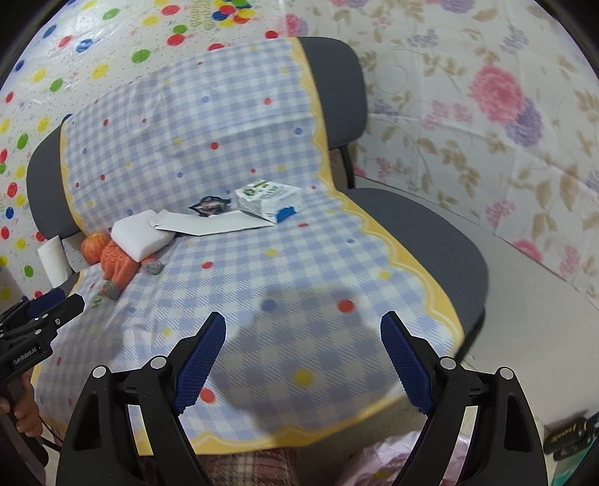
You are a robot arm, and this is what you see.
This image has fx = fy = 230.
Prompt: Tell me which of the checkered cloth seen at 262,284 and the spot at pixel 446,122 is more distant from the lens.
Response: spot at pixel 446,122

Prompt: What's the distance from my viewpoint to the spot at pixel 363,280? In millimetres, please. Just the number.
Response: 229

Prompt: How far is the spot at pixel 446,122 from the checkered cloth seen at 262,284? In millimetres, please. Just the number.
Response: 450

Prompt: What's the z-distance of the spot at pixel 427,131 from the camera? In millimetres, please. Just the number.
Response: 383

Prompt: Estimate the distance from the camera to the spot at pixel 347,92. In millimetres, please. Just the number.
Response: 369

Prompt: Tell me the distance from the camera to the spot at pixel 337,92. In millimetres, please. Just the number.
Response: 367

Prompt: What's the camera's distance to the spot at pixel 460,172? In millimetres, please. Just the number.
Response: 364

